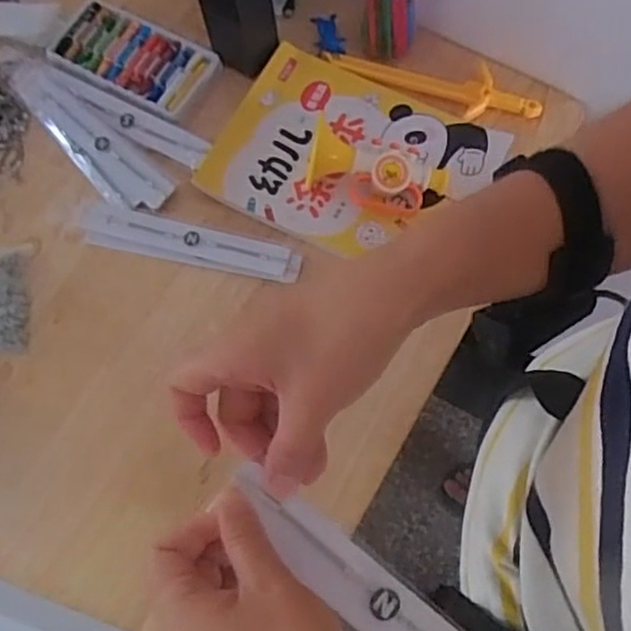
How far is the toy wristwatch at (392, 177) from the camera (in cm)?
62.8
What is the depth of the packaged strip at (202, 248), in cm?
63.8
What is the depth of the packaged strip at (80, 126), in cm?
67.0
